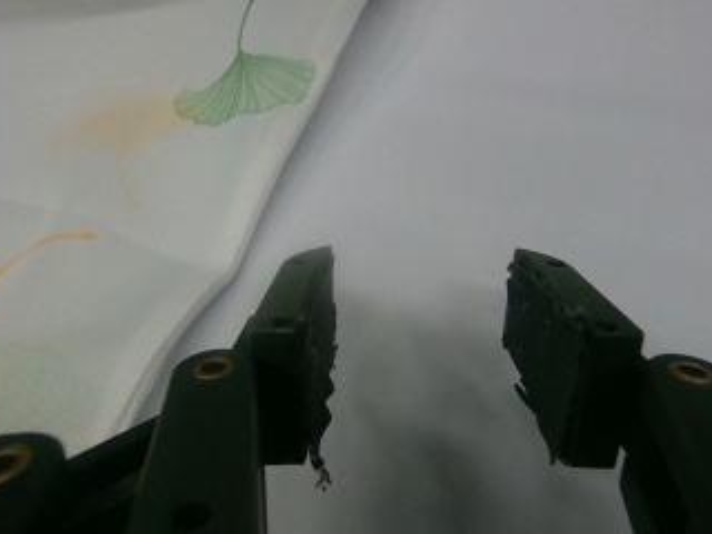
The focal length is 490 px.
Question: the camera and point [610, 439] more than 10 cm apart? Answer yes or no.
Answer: no

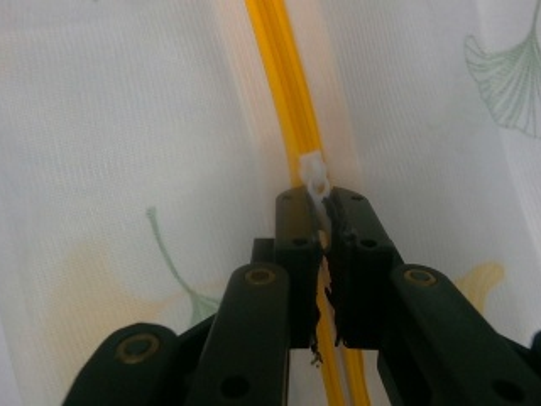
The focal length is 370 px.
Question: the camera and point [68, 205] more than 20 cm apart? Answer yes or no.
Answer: no

